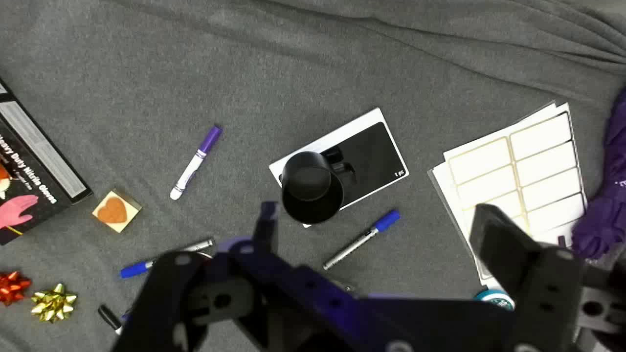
Find a blue cap and give the pixel. Write unknown for anything that's not in the picture.
column 387, row 221
Compared with the point at column 200, row 295, is the point at column 110, row 320 closer to the camera?
No
